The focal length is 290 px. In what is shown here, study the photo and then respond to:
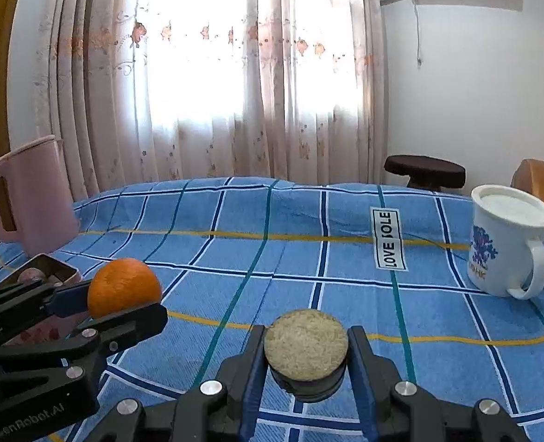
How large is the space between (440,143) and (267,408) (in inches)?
96.59

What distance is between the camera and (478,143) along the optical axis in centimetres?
176.9

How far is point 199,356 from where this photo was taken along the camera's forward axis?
199 millimetres

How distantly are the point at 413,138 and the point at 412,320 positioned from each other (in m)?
2.392

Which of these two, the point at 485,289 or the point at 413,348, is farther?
the point at 485,289

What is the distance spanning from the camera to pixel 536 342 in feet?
0.488

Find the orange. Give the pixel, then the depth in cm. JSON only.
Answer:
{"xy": [124, 287], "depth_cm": 13.4}

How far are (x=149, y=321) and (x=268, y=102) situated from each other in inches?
58.18

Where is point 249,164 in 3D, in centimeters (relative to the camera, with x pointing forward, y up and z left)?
(149.8, 30.1, 12.0)

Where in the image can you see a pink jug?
(31,189)

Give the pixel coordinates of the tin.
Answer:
(43, 270)

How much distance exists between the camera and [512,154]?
156.8cm

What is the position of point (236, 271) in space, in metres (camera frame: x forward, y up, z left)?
(0.311, -0.055, 0.040)

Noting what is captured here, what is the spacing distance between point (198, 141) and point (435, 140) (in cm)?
187.4

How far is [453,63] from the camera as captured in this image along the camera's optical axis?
1.710m

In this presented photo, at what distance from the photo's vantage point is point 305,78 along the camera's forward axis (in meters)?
1.607

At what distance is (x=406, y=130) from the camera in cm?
220.4

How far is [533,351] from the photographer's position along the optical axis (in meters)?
0.141

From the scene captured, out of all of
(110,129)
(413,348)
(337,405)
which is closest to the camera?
(337,405)
